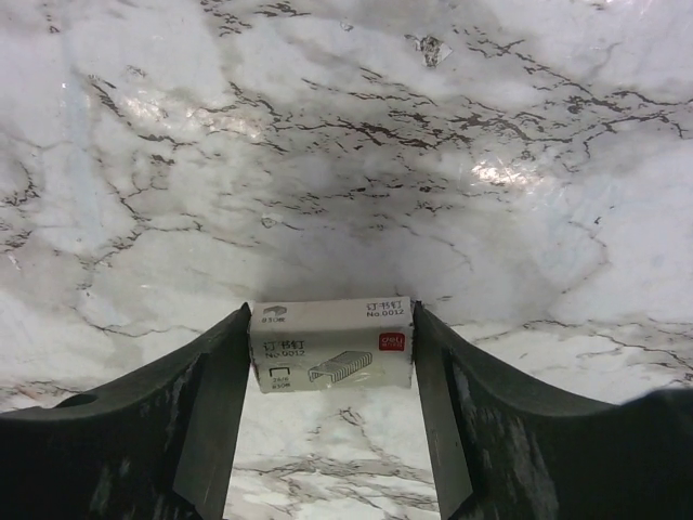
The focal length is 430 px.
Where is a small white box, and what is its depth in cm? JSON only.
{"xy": [309, 346], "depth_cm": 14.0}
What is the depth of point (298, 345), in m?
0.139
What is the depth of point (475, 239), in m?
0.137
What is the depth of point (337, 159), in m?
0.125
